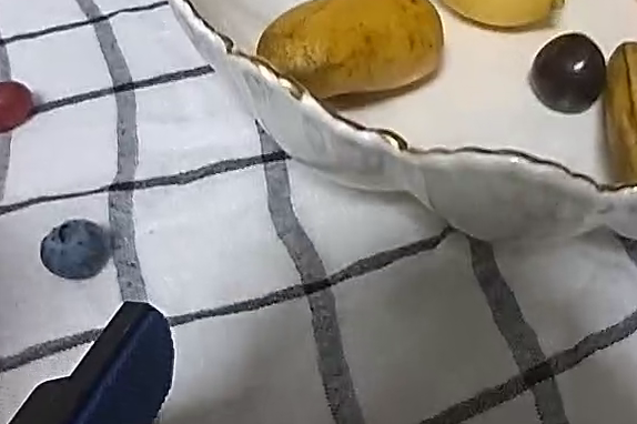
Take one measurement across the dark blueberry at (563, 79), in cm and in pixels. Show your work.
True size: about 2.9 cm
Edges: (542, 101), (598, 46)
Size in pixels = sqrt((598 - 542)^2 + (101 - 46)^2) = 78 px
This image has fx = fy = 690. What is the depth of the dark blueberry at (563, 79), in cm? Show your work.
Distance from the camera = focal length * true size / size in pixels = 690 * 2.9 / 78 = 25.7 cm
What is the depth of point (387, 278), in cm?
20.5
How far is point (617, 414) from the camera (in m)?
0.170
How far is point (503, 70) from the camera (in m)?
0.272
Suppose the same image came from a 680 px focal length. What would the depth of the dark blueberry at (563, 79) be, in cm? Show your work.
Distance from the camera = focal length * true size / size in pixels = 680 * 2.9 / 78 = 25.3 cm
